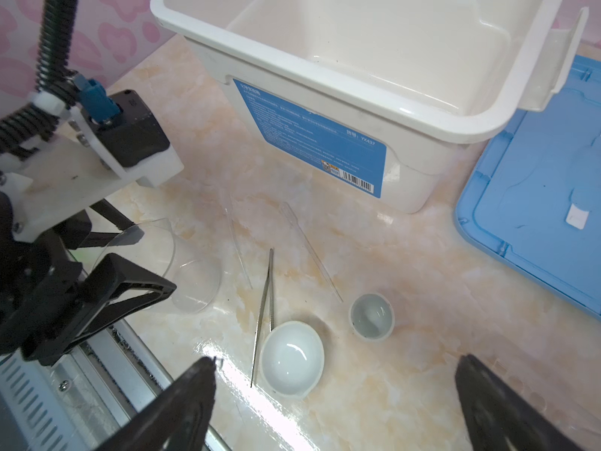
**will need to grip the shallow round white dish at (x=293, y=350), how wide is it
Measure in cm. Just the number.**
6.5

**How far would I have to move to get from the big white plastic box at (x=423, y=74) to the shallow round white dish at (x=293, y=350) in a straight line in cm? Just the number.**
37.9

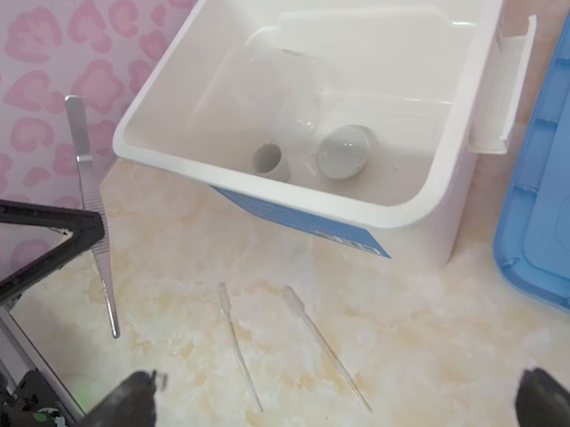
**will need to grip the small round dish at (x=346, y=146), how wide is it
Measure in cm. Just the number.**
6.7

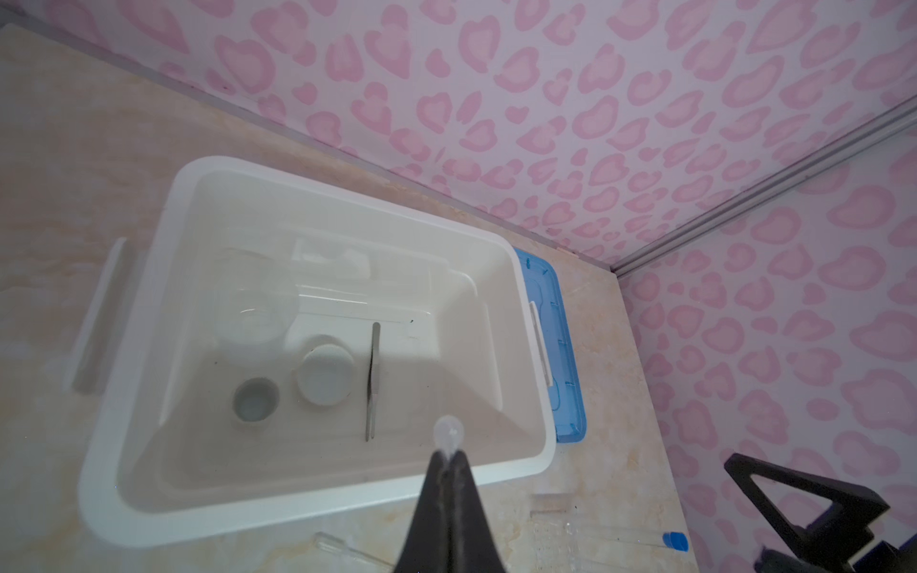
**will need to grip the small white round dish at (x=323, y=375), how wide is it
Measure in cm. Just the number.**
6.3

